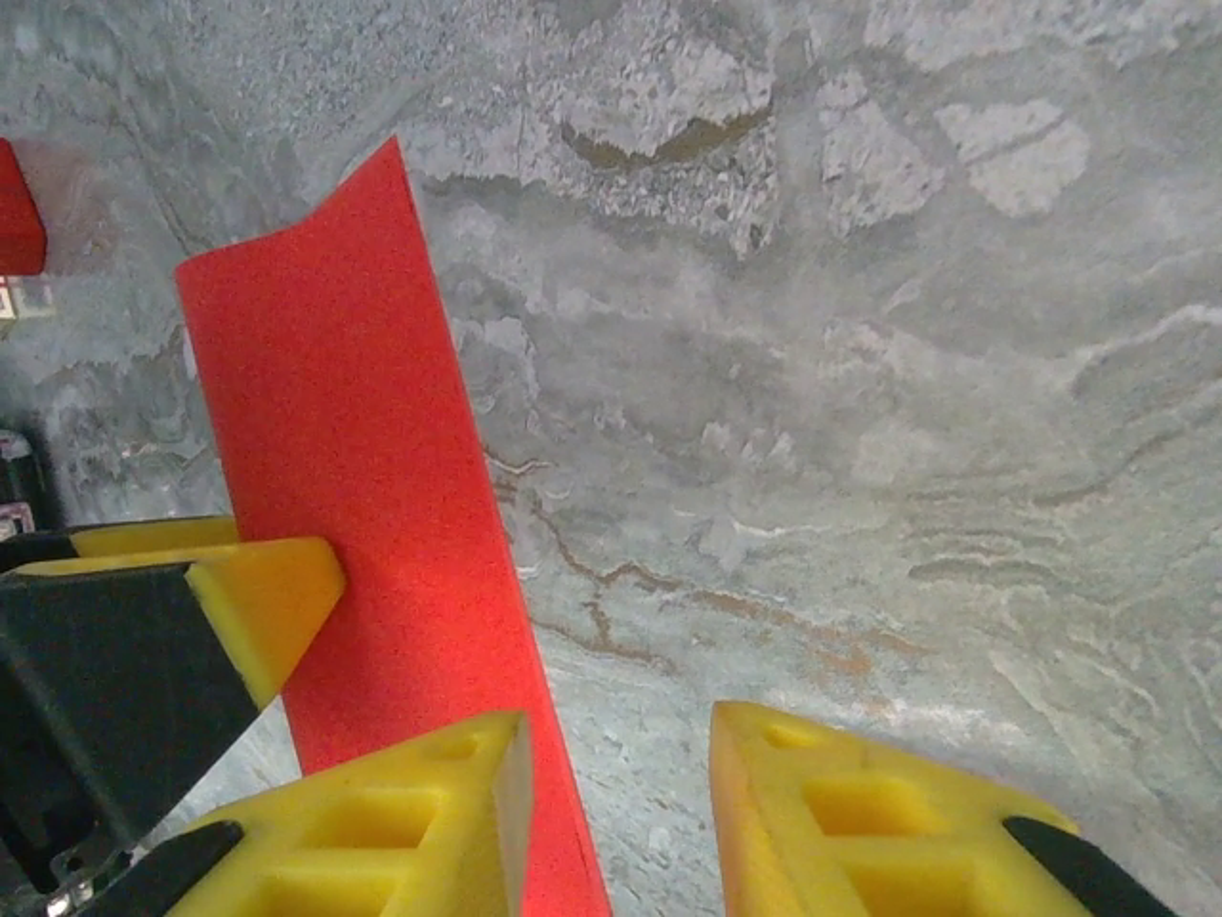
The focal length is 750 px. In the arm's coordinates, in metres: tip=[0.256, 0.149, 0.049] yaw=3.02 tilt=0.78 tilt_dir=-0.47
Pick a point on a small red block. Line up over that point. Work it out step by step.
Small red block: pixel (23, 237)
Where the gripper would land: (772, 645)
Error right in the picture ≈ -0.385 m
Error up in the picture ≈ 0.091 m
Picture right, in the arm's axes = (cos(yaw), sin(yaw)) = (cos(3.02), sin(3.02)) = (-0.993, 0.121)
Picture up, in the arm's axes = (-sin(yaw), cos(yaw)) = (-0.121, -0.993)
Move = error right × picture right + error up × picture up = -0.385 × (-0.993, 0.121) + 0.091 × (-0.121, -0.993) = (0.371, -0.137) m
Goal = tip + move = (0.256, 0.149) + (0.371, -0.137) = (0.627, 0.012) m
Length of the move = √(0.371² + (-0.137)²) = 0.395 m
Lined up before moving (within 0.02 m)? 0.395 ≥ 0.02, so no
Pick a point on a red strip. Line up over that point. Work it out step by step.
Red strip: pixel (316, 319)
Where the gripper would land: (772, 645)
Error right in the picture ≈ -0.132 m
Error up in the picture ≈ 0.051 m
Picture right, in the arm's axes = (cos(yaw), sin(yaw)) = (cos(3.02), sin(3.02)) = (-0.993, 0.121)
Picture up, in the arm's axes = (-sin(yaw), cos(yaw)) = (-0.121, -0.993)
Move = error right × picture right + error up × picture up = -0.132 × (-0.993, 0.121) + 0.051 × (-0.121, -0.993) = (0.125, -0.067) m
Goal = tip + move = (0.256, 0.149) + (0.125, -0.067) = (0.381, 0.082) m
Length of the move = √(0.125² + (-0.067)²) = 0.142 m
Lined up before moving (within 0.02 m)? 0.142 ≥ 0.02, so no
